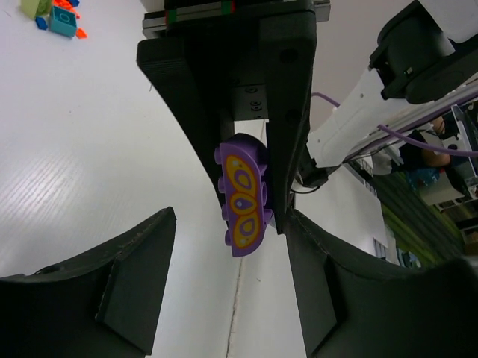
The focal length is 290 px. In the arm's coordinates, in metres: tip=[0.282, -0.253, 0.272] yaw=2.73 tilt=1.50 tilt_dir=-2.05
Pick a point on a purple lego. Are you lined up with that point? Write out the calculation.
Purple lego: at (241, 156)
Where the gripper would land if it went straight down: (81, 304)
Offset right in the picture ≈ -0.008 m, after correcting for the viewing angle (in raw pixels, the point is right of the landing spot)
Offset up in the picture ≈ 0.021 m
Picture right, in the arm's axes = (cos(yaw), sin(yaw)) = (cos(2.73), sin(2.73)) = (-0.916, 0.400)
Picture up, in the arm's axes = (-sin(yaw), cos(yaw)) = (-0.400, -0.916)
Move = offset right × picture right + offset up × picture up = -0.008 × (-0.916, 0.400) + 0.021 × (-0.400, -0.916) = (-0.001, -0.022) m
Target = tip + move = (0.282, -0.253) + (-0.001, -0.022) = (0.281, -0.275) m
Length of the move = √((-0.001)² + (-0.022)²) = 0.022 m
Lined up (within 0.02 m)? 0.022 ≥ 0.02, so no
